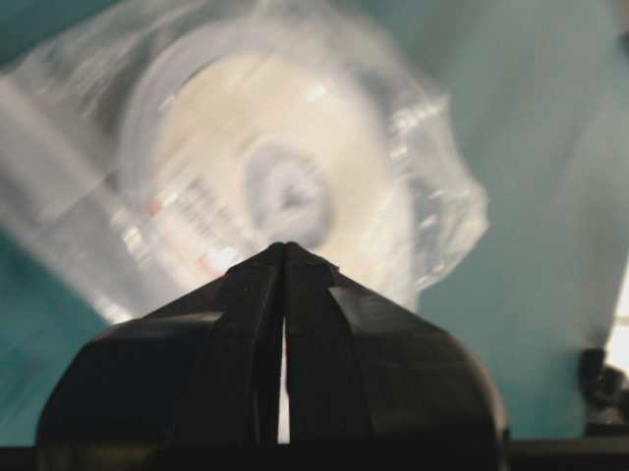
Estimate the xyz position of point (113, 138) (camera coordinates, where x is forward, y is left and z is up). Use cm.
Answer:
(24.3, 7.4, 3.6)

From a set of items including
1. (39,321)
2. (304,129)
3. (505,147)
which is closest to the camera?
(39,321)

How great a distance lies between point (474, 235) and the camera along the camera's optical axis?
1.343 feet

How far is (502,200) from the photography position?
1.449 feet

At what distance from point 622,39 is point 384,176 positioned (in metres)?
0.451

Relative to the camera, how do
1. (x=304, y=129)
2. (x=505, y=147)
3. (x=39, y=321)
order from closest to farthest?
(x=39, y=321) → (x=304, y=129) → (x=505, y=147)

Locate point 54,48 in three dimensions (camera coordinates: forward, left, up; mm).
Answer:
(237, 95, 70)

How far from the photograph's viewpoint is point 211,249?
9.96 inches

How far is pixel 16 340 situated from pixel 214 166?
10.2cm

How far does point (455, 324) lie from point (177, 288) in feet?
0.659

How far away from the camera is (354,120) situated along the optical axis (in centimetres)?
33.4

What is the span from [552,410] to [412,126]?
9.06 inches

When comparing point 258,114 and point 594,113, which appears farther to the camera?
point 594,113

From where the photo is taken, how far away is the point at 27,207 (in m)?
0.219

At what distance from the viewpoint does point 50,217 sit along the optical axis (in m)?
0.224

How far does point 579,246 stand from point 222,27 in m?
0.358

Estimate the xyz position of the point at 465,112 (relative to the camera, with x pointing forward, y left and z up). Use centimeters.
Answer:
(42.8, -11.1, 8.2)

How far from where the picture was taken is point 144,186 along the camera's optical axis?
0.242 meters

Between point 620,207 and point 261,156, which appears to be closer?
point 261,156

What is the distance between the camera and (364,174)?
1.081 feet

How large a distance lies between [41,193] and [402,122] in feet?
0.733

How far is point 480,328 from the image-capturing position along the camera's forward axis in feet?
1.305
